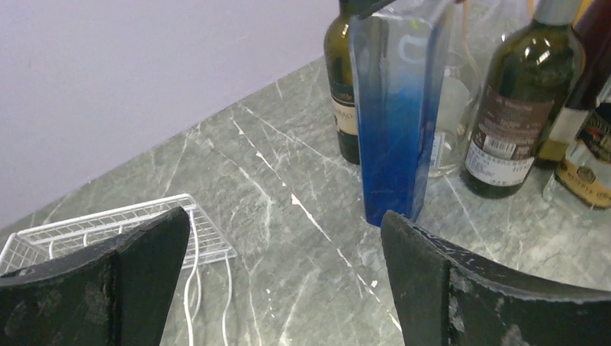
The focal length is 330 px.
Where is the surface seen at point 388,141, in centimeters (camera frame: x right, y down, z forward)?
(7.7, -2.9, 30.7)

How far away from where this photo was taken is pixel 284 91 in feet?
2.163

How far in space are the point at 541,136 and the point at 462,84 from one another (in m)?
0.100

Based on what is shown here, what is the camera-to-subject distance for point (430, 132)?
12.60 inches

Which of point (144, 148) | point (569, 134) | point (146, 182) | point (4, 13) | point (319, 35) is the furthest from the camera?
point (319, 35)

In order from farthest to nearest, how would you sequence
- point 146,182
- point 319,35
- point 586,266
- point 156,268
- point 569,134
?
1. point 319,35
2. point 146,182
3. point 569,134
4. point 586,266
5. point 156,268

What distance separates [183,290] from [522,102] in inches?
17.26

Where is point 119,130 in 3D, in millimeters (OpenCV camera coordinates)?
(-334, -76, 579)

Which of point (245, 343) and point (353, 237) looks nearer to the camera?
point (245, 343)

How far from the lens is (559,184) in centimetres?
39.0

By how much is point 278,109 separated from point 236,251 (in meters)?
0.292

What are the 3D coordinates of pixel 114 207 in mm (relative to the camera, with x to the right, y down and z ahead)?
(-322, 58, 542)

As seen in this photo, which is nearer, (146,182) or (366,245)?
(366,245)

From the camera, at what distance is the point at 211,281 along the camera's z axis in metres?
0.425

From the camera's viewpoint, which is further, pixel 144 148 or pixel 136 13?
pixel 144 148

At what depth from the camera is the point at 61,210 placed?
0.561 meters

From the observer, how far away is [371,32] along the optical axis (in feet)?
0.773

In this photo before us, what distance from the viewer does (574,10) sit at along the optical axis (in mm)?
262

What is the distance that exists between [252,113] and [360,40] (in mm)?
414

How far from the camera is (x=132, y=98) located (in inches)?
22.02

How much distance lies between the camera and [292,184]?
504 mm

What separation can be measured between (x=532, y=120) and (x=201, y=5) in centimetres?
49.8
